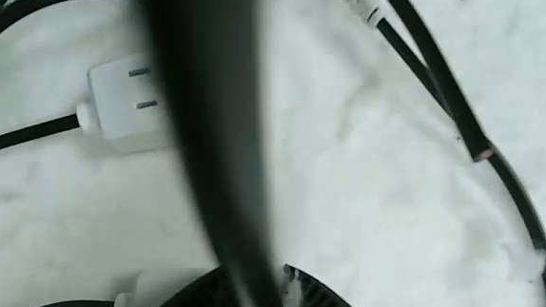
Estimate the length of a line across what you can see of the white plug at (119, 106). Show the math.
Real span ≈ 3.3 cm
Opposite edges: (107, 63), (132, 152)
Apparent span = √((132 - 107)² + (152 - 63)²) = 92 px
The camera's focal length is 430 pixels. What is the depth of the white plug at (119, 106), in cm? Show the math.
Depth = focal length · real span / apparent span = 430 · 3.3 / 92 = 15.4 cm
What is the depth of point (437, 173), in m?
0.159
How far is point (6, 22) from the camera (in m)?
0.172
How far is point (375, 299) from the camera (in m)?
0.152
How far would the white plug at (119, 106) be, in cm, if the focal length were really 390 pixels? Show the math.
Depth = focal length · real span / apparent span = 390 · 3.3 / 92 = 14.0 cm
